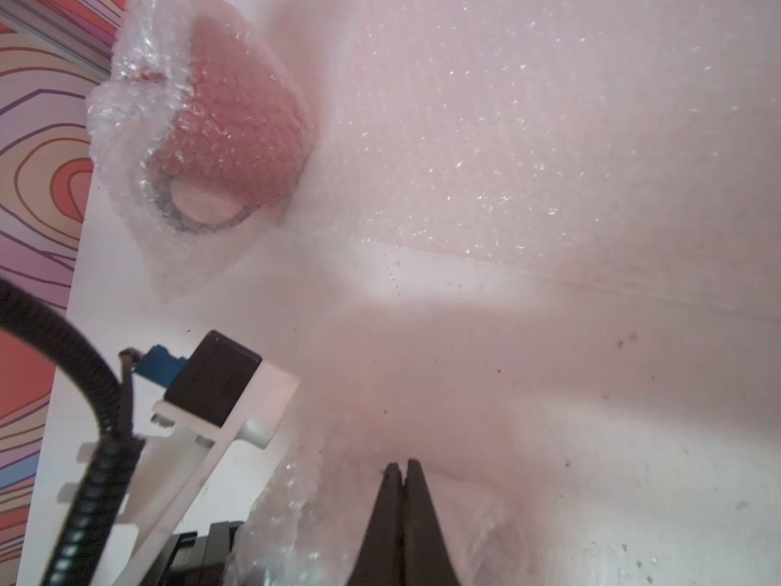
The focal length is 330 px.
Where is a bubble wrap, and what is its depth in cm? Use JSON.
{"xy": [199, 123], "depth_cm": 17.8}
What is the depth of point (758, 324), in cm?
12.4
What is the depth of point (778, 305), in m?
0.122
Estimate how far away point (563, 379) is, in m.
0.152
